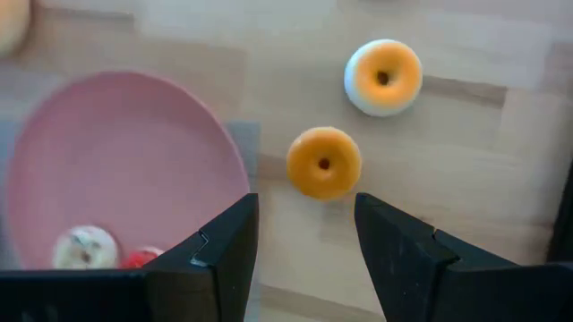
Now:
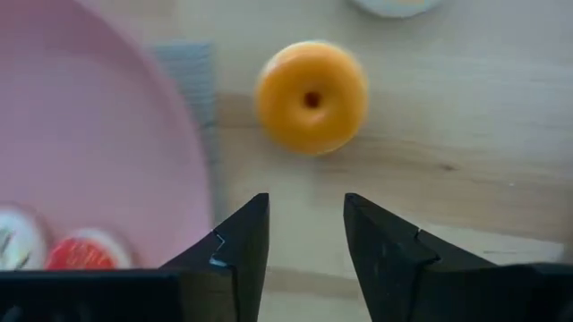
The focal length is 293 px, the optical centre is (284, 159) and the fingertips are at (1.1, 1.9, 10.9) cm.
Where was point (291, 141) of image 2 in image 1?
[309, 190]
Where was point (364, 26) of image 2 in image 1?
[361, 121]
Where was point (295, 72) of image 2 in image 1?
[313, 145]
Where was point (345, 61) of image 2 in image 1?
[347, 139]
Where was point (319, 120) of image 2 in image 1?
[328, 177]
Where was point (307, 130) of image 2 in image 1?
[320, 183]
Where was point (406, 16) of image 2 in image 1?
[387, 115]
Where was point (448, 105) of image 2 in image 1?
[418, 174]
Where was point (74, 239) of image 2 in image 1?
[140, 251]
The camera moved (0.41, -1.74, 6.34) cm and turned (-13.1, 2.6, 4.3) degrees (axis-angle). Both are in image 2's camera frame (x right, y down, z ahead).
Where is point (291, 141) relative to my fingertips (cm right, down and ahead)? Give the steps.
Match in image 1: (309, 190)
Lens distortion: small
With the camera's turn undone = (309, 190) rotated by (13.1, -2.6, -4.3) degrees = (295, 121)
Disparity in y = 121 - 141 = -20 px
Pixels from centre = 121 - 159 = -38 px
Depth = (focal length * move down - pixels from centre * move ahead) / disparity = (293 * (-1.74) - (-38) * 6.34) / (-20) = (-509.82 - (-240.92)) / (-20) = -268.9 / (-20) = 13.4 cm
Right of the camera = (x - centre x) * depth / focal length = (291 - 284) * 13.4 / 293 = 0.3 cm
Down from the camera = (y - centre y) * depth / focal length = (141 - 159) * 13.4 / 293 = -0.8 cm
From the fingertips = (right, down, depth) - fingertips = (0.3, -0.8, 13.4) - (1.1, 1.9, 10.9) = (-0.8, -2.7, 2.5) cm
Between the fingers? no
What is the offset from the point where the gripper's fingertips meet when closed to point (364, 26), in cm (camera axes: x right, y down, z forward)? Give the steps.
Match in image 1: (361, 121)
Lens distortion: small
With the camera's turn undone = (361, 121) rotated by (13.1, -2.6, -4.3) degrees = (345, 45)
Disparity in x = 345 - 364 = -19 px
Pixels from centre = 345 - 284 = 61 px
Depth = (focal length * move right - pixels from centre * move ahead) / disparity = (293 * 0.41 - 61 * 6.34) / (-19) = (120.13 - 386.74) / (-19) = -266.61 / (-19) = 14.0 cm
Right of the camera = (x - centre x) * depth / focal length = (364 - 284) * 14.0 / 293 = 3.8 cm
Down from the camera = (y - centre y) * depth / focal length = (26 - 159) * 14.0 / 293 = -6.4 cm
From the fingertips = (right, down, depth) - fingertips = (3.8, -6.4, 14.0) - (1.1, 1.9, 10.9) = (2.7, -8.3, 3.1) cm
Between the fingers? no
